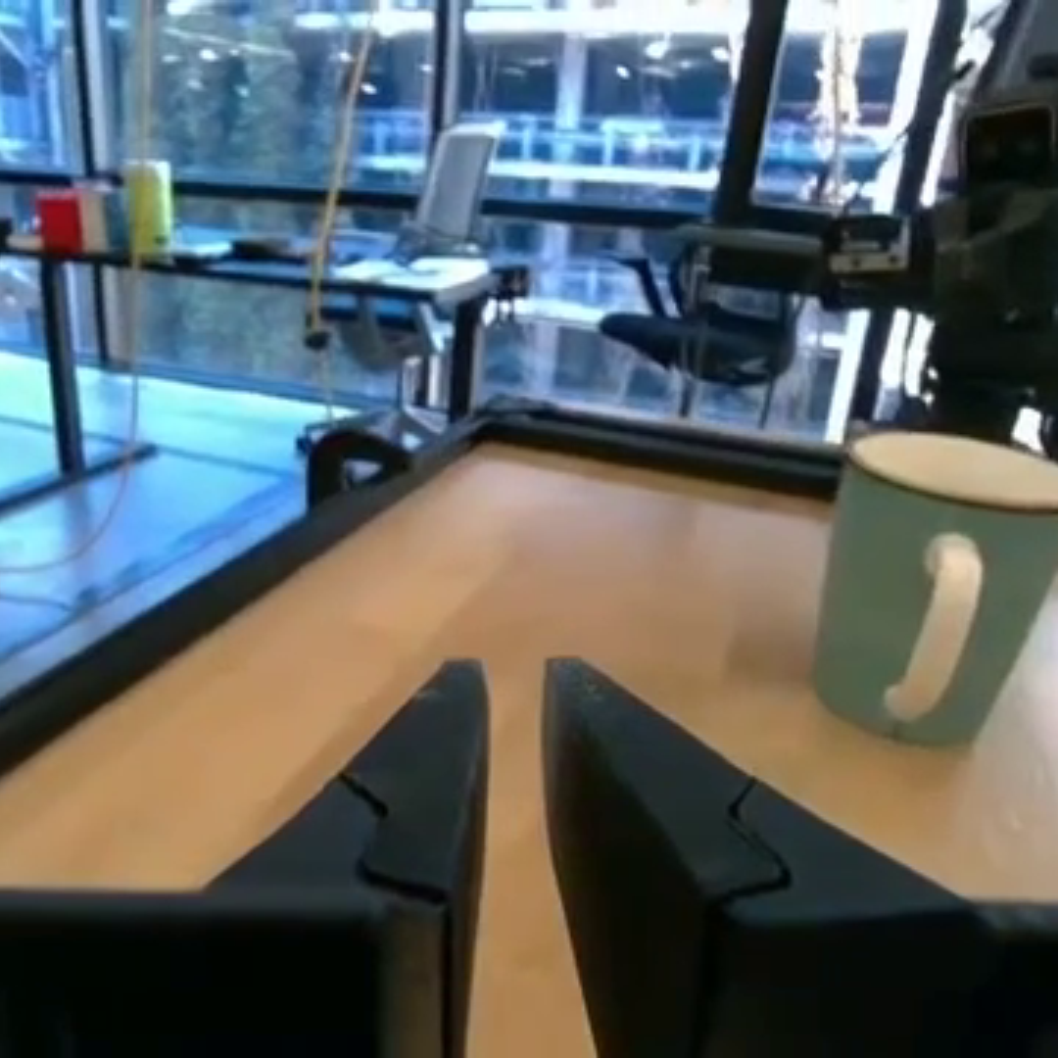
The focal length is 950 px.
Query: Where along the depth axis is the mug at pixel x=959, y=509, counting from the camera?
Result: 37.5 centimeters
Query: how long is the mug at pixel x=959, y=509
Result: 13.9 centimeters
